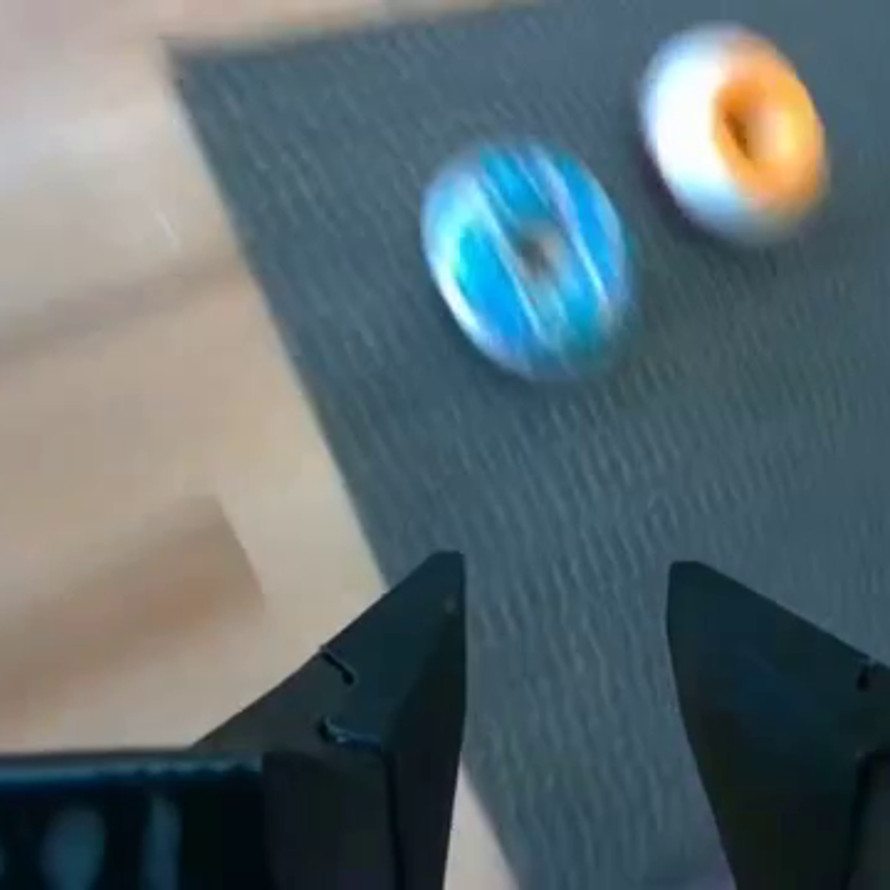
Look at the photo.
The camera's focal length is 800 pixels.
For an observer opposite the camera and looking at it, does the blue donut near (530,228) appear to the left of the orange donut near (740,124)?
no
If the arm on the image's right takes whichever of the two is further right, which does it take, the orange donut near (740,124) or the blue donut near (530,228)?
the orange donut
